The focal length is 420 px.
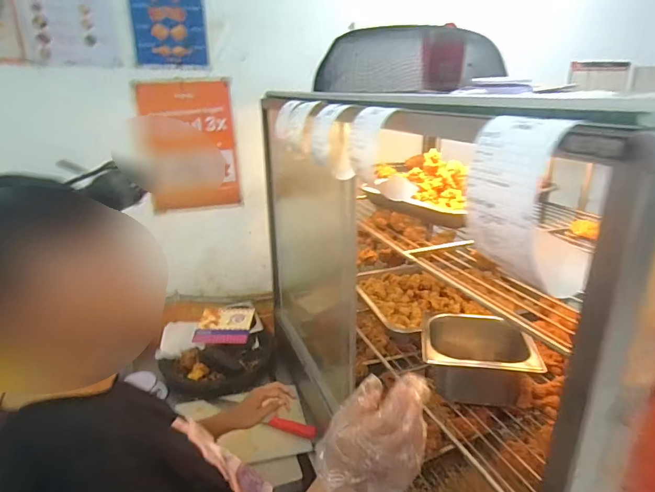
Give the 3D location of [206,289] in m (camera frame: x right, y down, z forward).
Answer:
(-0.409, 0.148, 1.421)

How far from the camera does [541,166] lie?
1.007 feet

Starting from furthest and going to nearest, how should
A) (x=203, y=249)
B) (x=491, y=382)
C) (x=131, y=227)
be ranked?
(x=203, y=249) → (x=131, y=227) → (x=491, y=382)

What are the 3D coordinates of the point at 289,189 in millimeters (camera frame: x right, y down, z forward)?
(-107, -158, 1171)

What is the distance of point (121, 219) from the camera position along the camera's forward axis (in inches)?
34.05

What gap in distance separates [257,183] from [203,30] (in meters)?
0.47

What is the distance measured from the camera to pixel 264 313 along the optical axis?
146.7 centimetres

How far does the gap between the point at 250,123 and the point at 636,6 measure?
1649mm

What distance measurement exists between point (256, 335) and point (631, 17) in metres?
1.96

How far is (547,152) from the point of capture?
0.30 meters

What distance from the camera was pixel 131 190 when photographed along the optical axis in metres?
0.49

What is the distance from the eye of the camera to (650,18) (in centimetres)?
170.2

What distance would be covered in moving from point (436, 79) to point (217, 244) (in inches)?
33.51

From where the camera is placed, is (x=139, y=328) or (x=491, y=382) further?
(x=139, y=328)

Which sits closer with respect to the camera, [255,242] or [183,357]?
[183,357]

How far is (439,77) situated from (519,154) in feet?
3.29

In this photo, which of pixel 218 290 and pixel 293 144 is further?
pixel 218 290

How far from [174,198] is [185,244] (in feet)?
0.50

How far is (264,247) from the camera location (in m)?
1.44

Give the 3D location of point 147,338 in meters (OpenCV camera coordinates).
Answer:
(-0.459, 0.236, 1.075)

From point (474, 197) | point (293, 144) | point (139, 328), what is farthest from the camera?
point (139, 328)

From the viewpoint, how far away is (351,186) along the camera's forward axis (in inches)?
27.95

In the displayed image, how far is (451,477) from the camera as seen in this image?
0.79 metres
